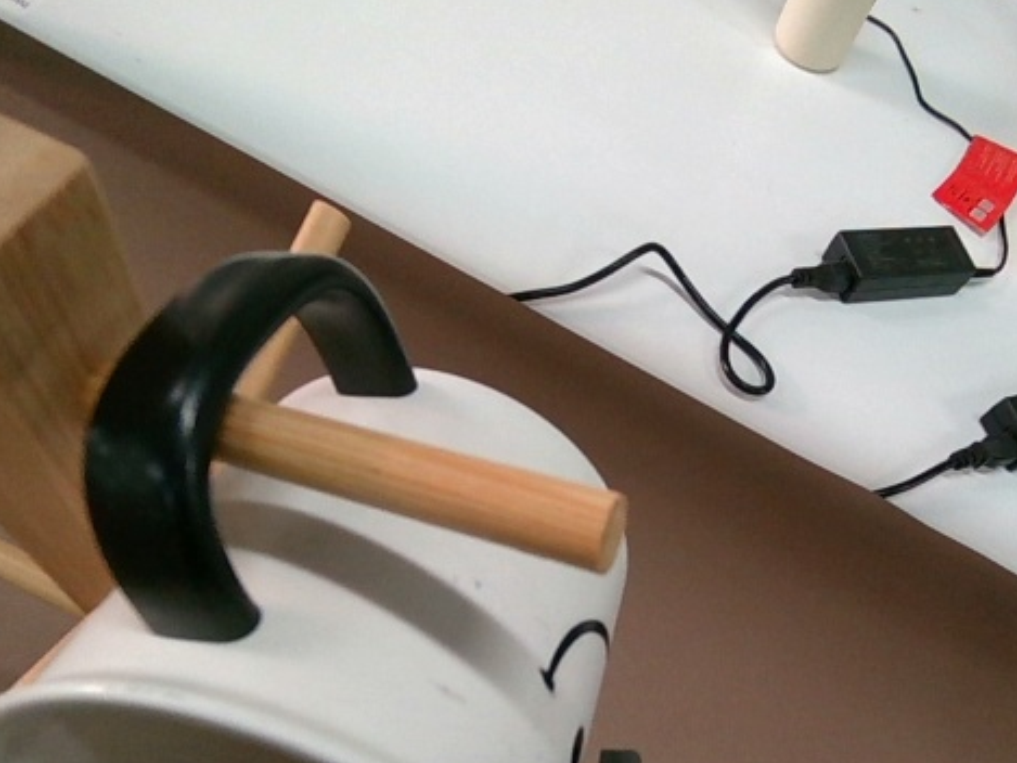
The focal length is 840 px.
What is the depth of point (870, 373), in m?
0.591
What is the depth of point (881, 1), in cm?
81.6
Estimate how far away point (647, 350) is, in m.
0.552
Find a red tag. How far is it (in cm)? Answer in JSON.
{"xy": [983, 187], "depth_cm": 71.8}
